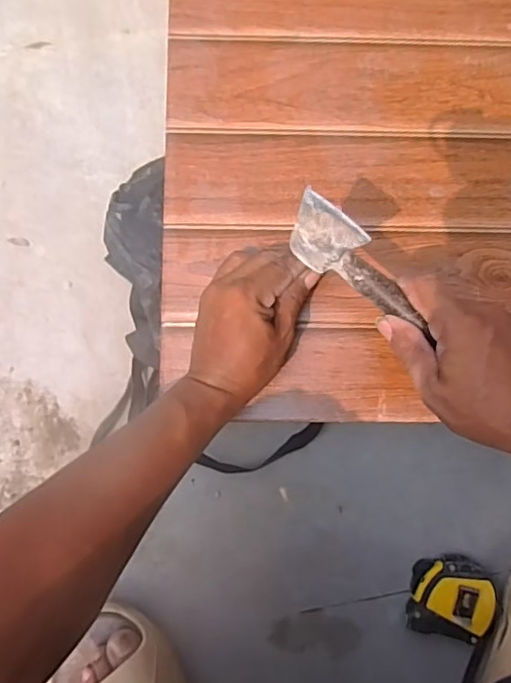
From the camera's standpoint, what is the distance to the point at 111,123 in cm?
58.8

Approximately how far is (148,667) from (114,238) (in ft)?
1.223

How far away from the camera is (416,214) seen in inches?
18.17

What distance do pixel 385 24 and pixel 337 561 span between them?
19.29 inches

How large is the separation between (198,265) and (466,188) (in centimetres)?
23.8

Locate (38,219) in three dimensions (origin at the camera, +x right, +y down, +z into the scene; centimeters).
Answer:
(-20.9, -12.1, 59.1)

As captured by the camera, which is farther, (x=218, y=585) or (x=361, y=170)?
(x=218, y=585)

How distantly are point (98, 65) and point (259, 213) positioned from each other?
10.29 inches

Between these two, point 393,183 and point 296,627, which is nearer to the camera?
point 393,183

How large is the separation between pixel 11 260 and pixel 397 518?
1.482 feet

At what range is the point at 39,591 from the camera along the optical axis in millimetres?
283

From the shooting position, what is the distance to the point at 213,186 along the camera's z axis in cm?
48.4

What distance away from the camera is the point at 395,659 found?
1.680 ft

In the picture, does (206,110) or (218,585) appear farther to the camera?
(218,585)

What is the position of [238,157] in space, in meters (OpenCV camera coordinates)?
(-0.011, -0.157, 0.484)

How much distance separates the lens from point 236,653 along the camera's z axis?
1.732 feet

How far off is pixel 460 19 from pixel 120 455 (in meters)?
0.452

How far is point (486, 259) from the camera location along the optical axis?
0.451 meters

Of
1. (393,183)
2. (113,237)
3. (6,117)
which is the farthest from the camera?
(6,117)

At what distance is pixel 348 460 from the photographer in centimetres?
53.0

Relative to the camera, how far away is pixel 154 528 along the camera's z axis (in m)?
0.551

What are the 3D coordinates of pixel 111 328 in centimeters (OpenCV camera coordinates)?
(-13.6, -1.3, 57.1)

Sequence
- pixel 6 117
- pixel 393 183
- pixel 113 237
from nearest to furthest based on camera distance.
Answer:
1. pixel 393 183
2. pixel 113 237
3. pixel 6 117
